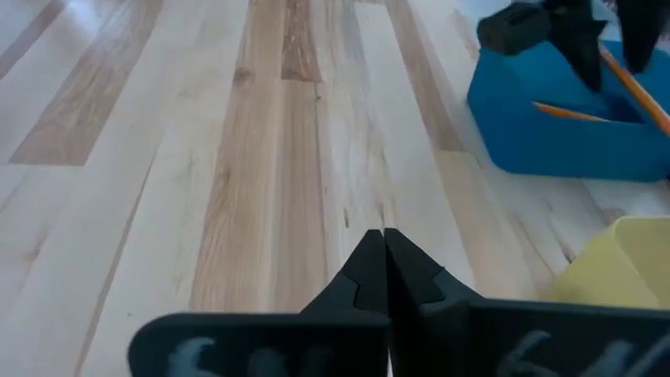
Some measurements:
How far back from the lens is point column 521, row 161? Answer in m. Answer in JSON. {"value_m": 0.277}
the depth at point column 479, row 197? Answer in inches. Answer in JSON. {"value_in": 10.6}
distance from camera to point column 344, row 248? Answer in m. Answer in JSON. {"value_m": 0.223}
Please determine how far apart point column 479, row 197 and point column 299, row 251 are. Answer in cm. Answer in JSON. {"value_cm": 15.0}
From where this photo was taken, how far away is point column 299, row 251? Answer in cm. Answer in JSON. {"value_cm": 21.7}
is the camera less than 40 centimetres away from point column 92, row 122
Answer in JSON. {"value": true}
